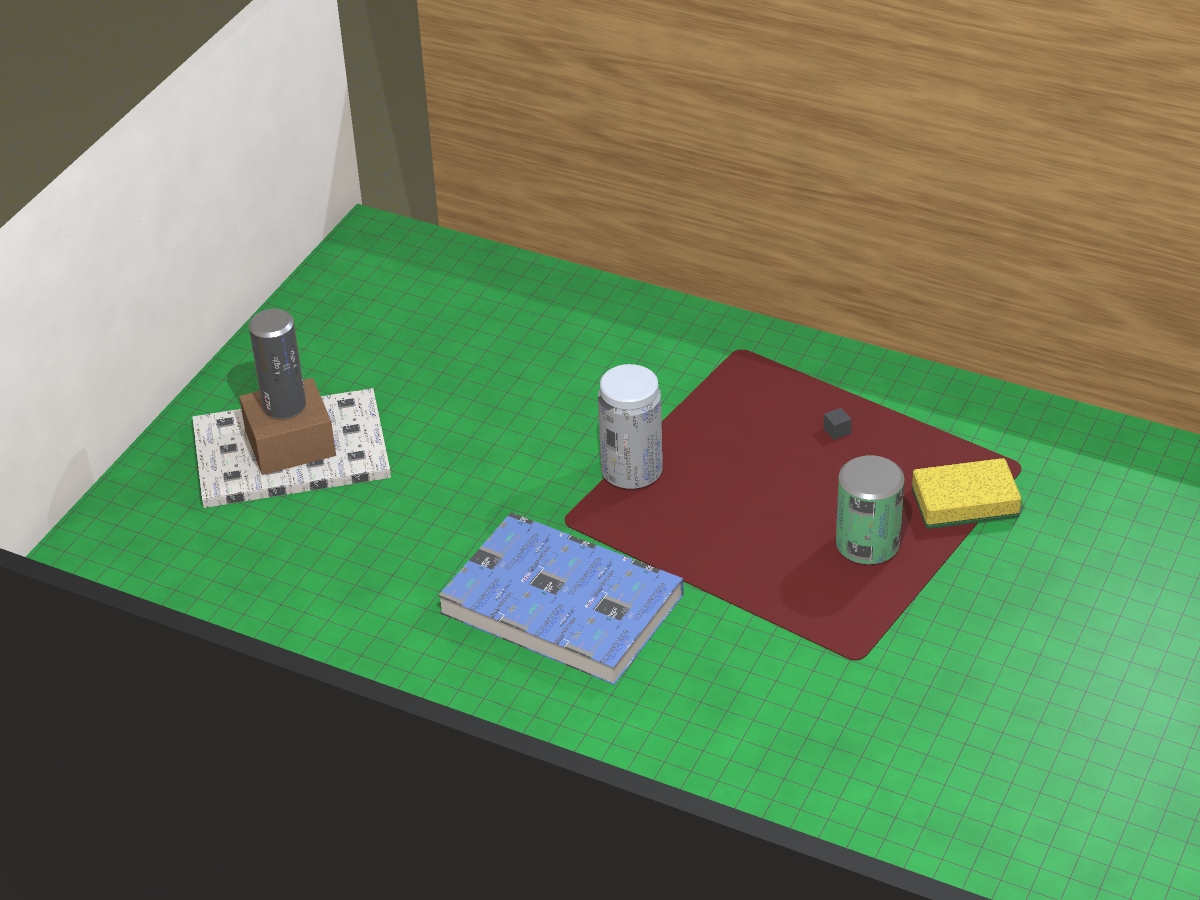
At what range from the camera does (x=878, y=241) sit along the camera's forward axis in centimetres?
324.1

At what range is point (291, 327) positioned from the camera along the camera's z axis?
9.131 ft

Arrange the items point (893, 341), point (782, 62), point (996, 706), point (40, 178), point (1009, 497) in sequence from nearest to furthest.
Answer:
point (996, 706)
point (1009, 497)
point (782, 62)
point (893, 341)
point (40, 178)

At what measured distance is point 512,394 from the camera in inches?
117.75

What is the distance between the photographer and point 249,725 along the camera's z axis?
2.20 meters

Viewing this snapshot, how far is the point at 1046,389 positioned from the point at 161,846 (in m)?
1.45

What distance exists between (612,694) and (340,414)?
1.883 ft

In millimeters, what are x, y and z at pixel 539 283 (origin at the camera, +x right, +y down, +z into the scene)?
(-80, -222, 3158)

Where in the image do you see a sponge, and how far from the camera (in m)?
(966, 493), 2.779 m

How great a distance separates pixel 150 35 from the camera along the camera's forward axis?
15.952 ft

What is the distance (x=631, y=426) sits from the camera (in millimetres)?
2776

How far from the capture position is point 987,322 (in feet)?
10.64

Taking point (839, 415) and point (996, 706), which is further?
point (839, 415)

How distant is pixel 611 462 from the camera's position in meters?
2.83

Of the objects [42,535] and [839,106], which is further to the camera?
[839,106]

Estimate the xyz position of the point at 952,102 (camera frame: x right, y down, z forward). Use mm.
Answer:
(452, -446, 3044)

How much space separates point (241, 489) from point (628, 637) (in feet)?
1.77

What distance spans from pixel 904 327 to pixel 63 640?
57.37 inches
